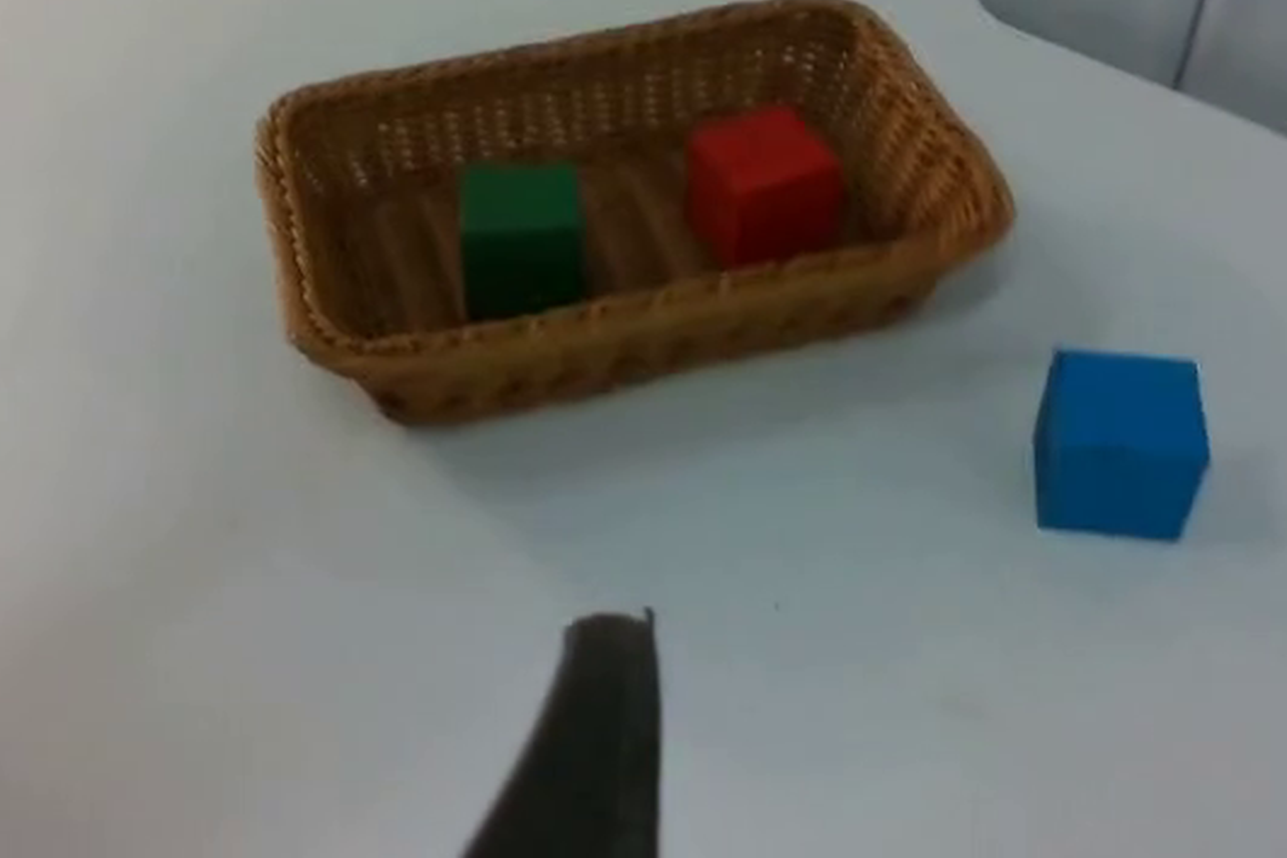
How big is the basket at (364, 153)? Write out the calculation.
True span ~ 29.0 cm
Edges: (278, 272), (978, 141)
Span in the image = sqrt((978 - 278)**2 + (272 - 141)**2) = 712 px
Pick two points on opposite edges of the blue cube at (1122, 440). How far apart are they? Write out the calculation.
True span ~ 6.4 cm
Edges: (1114, 533), (1130, 357)
Span in the image = sqrt((1130 - 1114)**2 + (533 - 357)**2) = 177 px
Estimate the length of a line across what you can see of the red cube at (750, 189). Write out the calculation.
True span ~ 7.1 cm
Edges: (688, 205), (839, 167)
Span in the image = sqrt((839 - 688)**2 + (205 - 167)**2) = 156 px
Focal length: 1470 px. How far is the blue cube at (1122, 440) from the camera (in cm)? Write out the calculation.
Depth = focal length * true span / span in the image = 1470 * 6.4 / 177 = 53.2 cm
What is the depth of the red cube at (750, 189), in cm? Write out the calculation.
Depth = focal length * true span / span in the image = 1470 * 7.1 / 156 = 66.9 cm
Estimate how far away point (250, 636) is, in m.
0.53
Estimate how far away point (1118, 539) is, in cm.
54.3
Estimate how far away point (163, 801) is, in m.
0.49
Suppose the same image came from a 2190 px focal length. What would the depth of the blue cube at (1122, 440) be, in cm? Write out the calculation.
Depth = focal length * true span / span in the image = 2190 * 6.4 / 177 = 79.2 cm
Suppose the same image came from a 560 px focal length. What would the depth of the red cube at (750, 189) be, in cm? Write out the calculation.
Depth = focal length * true span / span in the image = 560 * 7.1 / 156 = 25.5 cm
